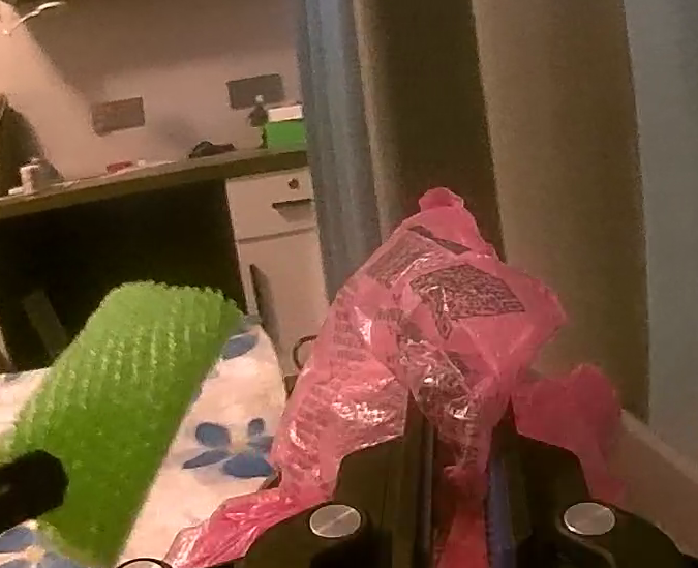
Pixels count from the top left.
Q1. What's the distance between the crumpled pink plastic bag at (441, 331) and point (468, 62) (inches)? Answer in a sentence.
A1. The 3D distance between the crumpled pink plastic bag at (441, 331) and point (468, 62) comes to 14.0 inches.

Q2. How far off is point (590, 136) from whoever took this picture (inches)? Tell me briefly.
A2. The depth of point (590, 136) is 13.6 inches.

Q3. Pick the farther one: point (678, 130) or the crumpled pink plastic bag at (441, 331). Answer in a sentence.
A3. Between point (678, 130) and the crumpled pink plastic bag at (441, 331), the object deeper in the scene is point (678, 130).

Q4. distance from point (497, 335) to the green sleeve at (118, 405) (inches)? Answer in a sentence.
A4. The straight-line distance between point (497, 335) and the green sleeve at (118, 405) is 5.6 inches.

